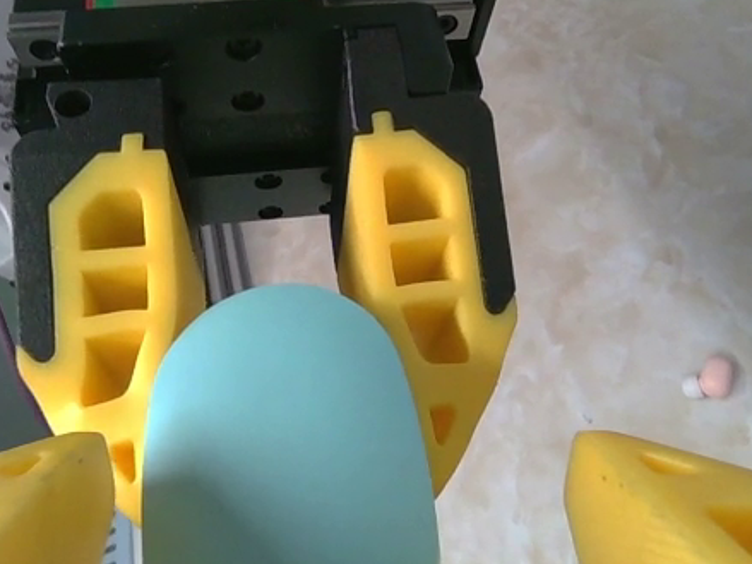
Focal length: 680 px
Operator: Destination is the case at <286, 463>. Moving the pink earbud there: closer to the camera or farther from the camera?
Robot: closer
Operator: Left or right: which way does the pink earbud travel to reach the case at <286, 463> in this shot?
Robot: left
